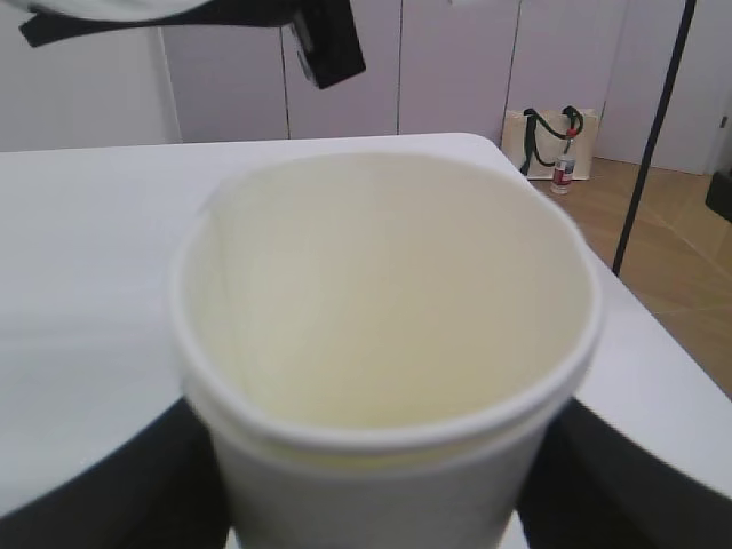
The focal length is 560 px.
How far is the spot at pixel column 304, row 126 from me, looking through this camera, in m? roughly 2.06 m
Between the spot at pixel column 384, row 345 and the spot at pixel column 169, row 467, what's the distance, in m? roughly 0.07 m
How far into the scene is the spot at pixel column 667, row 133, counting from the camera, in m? roughly 2.21 m
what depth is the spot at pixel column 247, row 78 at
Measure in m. roughly 1.94 m
